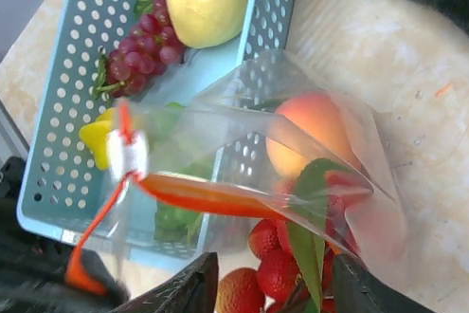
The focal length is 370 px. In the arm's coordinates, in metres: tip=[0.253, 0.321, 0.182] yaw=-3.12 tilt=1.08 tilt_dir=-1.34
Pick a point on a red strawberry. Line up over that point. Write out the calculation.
Red strawberry: pixel (240, 300)
Where the gripper would land: (308, 261)
Gap right in the image ~ -0.054 m
Gap up in the image ~ -0.024 m
Image right, in the arm's axes = (cos(yaw), sin(yaw)) = (cos(-3.12), sin(-3.12)) = (-1.000, -0.022)
Image up, in the arm's axes = (-sin(yaw), cos(yaw)) = (0.022, -1.000)
Move = gap right * image right + gap up * image up = -0.054 * (-1.000, -0.022) + (-0.024) * (0.022, -1.000) = (0.053, 0.025) m
Goal = tip + move = (0.253, 0.321) + (0.053, 0.025) = (0.306, 0.346) m
Length of the move = sqrt(0.053**2 + 0.025**2) = 0.059 m
Lined up to begin with (within 0.02 m)? 0.059 >= 0.02, so no
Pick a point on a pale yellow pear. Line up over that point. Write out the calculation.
Pale yellow pear: pixel (206, 6)
Where the gripper would land: (308, 261)
Gap right in the image ~ -0.106 m
Gap up in the image ~ 0.217 m
Image right, in the arm's axes = (cos(yaw), sin(yaw)) = (cos(-3.12), sin(-3.12)) = (-1.000, -0.022)
Image up, in the arm's axes = (-sin(yaw), cos(yaw)) = (0.022, -1.000)
Move = gap right * image right + gap up * image up = -0.106 * (-1.000, -0.022) + 0.217 * (0.022, -1.000) = (0.111, -0.215) m
Goal = tip + move = (0.253, 0.321) + (0.111, -0.215) = (0.364, 0.106) m
Length of the move = sqrt(0.111**2 + (-0.215)**2) = 0.242 m
Lined up to begin with (within 0.02 m)? 0.242 >= 0.02, so no
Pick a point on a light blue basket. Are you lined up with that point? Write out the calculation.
Light blue basket: pixel (61, 200)
Where the gripper would land: (308, 261)
Gap right in the image ~ -0.285 m
Gap up in the image ~ 0.063 m
Image right, in the arm's axes = (cos(yaw), sin(yaw)) = (cos(-3.12), sin(-3.12)) = (-1.000, -0.022)
Image up, in the arm's axes = (-sin(yaw), cos(yaw)) = (0.022, -1.000)
Move = gap right * image right + gap up * image up = -0.285 * (-1.000, -0.022) + 0.063 * (0.022, -1.000) = (0.286, -0.057) m
Goal = tip + move = (0.253, 0.321) + (0.286, -0.057) = (0.539, 0.264) m
Length of the move = sqrt(0.286**2 + (-0.057)**2) = 0.292 m
Lined up (within 0.02 m)? 0.292 >= 0.02, so no
